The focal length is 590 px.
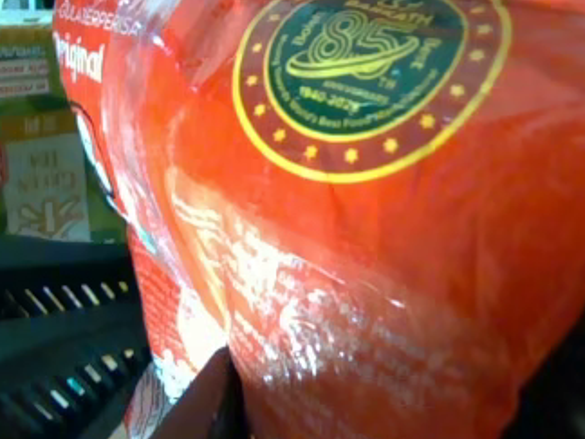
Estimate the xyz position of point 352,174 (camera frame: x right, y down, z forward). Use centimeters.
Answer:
(0.7, -0.5, 6.6)

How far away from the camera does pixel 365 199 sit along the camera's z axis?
65 millimetres

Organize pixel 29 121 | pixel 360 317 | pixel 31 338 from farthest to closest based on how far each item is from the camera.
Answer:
1. pixel 29 121
2. pixel 31 338
3. pixel 360 317

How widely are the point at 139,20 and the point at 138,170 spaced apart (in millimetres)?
27

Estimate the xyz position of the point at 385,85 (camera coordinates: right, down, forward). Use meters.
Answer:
(0.011, -0.016, 0.069)

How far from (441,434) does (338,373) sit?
0.51 inches

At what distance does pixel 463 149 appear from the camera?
0.199 ft

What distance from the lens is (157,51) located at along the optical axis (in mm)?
96

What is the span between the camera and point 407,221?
0.203ft

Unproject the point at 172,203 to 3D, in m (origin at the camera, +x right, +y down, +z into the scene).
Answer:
(-0.018, -0.003, 0.090)

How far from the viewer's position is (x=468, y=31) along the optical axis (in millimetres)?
69

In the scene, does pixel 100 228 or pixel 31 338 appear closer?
pixel 31 338

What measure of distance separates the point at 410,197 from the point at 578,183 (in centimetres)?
1.7

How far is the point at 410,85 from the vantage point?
67 mm

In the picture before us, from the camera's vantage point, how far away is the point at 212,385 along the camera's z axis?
0.080 m

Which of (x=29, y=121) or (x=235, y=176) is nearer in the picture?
(x=235, y=176)

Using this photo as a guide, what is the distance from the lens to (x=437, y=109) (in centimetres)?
6.4

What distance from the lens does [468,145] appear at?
0.198ft

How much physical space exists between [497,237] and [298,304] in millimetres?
25

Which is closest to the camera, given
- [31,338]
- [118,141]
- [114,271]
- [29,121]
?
[118,141]

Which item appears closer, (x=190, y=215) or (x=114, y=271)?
(x=190, y=215)

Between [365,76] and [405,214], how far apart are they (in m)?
0.019

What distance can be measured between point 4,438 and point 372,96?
0.126m
